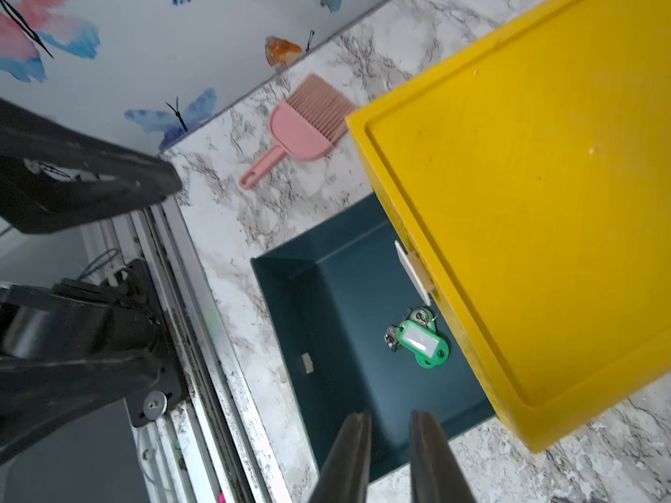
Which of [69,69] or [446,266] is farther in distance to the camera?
[69,69]

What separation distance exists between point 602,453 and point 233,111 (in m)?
0.627

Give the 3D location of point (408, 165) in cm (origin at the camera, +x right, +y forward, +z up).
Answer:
(4.1, 17.3, 4.4)

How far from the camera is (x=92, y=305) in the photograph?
0.379 m

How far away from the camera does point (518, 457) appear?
0.958ft

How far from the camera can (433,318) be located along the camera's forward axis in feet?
0.902

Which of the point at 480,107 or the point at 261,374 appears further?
the point at 261,374

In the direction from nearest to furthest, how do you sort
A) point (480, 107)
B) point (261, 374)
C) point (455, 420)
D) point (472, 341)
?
point (472, 341)
point (480, 107)
point (455, 420)
point (261, 374)

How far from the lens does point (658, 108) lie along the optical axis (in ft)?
0.457

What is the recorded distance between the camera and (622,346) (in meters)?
0.118

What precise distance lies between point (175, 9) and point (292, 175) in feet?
0.858

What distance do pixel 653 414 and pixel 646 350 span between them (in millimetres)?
258

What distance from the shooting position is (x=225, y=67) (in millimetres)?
561

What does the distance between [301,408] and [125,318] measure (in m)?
0.294

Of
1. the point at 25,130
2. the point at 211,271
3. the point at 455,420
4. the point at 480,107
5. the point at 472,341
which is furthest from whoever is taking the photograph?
the point at 211,271

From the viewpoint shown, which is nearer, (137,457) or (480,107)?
(480,107)

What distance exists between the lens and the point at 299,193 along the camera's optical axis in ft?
1.505

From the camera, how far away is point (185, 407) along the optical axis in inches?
16.18

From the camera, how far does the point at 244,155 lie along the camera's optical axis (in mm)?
507

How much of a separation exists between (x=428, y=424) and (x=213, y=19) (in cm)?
59.1

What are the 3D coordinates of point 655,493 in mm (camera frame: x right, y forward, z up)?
(291, 251, -207)

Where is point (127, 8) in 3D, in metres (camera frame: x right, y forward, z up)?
(-0.265, 0.458, 0.293)

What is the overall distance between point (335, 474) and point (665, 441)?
15.09 inches
